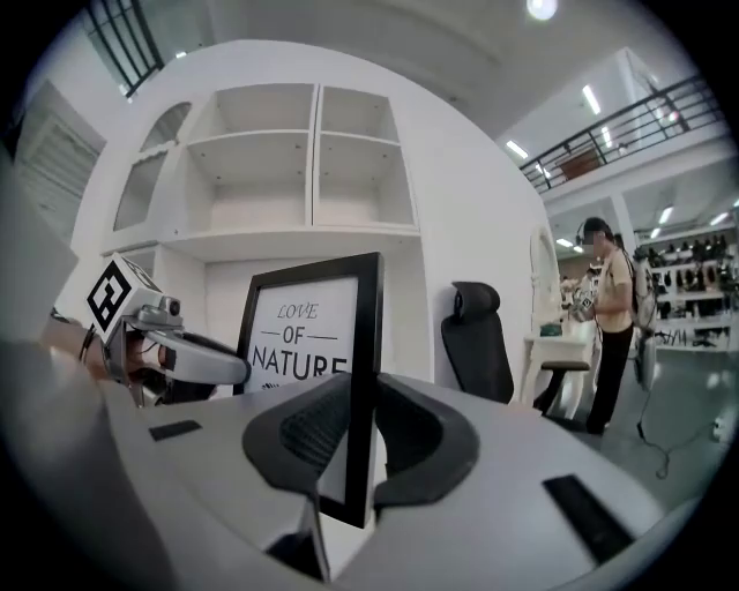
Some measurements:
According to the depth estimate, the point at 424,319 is 46.4 centimeters from the camera.
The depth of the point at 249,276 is 54.4 centimeters.
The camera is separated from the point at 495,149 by 111.9 centimeters.
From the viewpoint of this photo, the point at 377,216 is 66.7 centimeters away.
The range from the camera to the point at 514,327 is 89.7 centimeters.
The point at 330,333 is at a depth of 12.2 centimeters.
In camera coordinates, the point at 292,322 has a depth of 13.6 centimeters.
